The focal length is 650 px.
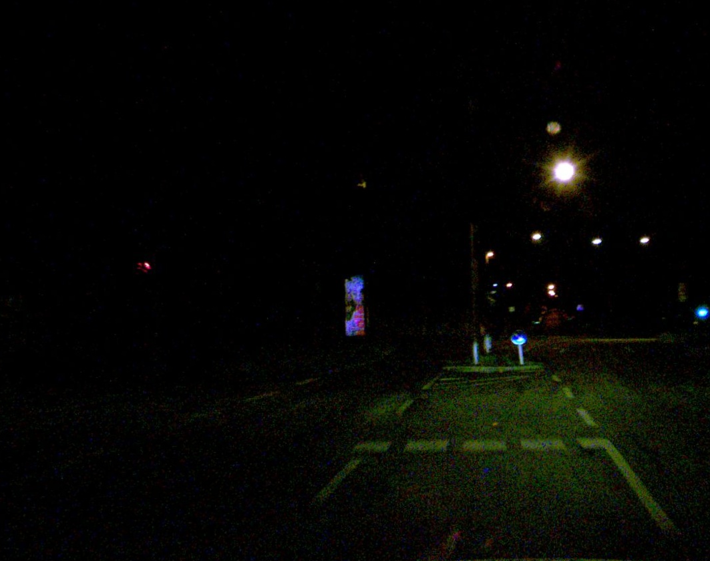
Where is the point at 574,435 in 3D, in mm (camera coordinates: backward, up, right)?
(-7700, -1915, 2681)

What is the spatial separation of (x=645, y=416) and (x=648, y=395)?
2534 mm

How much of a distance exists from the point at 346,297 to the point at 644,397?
27.8 m

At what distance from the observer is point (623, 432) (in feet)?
25.2

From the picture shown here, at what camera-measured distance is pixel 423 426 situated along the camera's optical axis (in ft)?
29.6

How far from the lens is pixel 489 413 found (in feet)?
33.0

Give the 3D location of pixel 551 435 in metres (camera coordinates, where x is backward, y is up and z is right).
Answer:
(-7.92, -1.95, 2.45)

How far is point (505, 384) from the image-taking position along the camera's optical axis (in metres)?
14.1

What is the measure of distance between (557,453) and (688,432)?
211 centimetres

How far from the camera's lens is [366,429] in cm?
898

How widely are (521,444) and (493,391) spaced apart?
562 cm

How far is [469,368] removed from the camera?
59.7 feet

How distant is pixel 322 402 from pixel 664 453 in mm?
7089

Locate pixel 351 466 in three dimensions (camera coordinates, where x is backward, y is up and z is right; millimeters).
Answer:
(-6849, -1899, -47)

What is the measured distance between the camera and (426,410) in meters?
10.6

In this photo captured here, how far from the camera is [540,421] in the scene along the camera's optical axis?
885cm

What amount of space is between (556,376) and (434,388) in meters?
3.28

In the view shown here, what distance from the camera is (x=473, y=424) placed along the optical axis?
8.92m
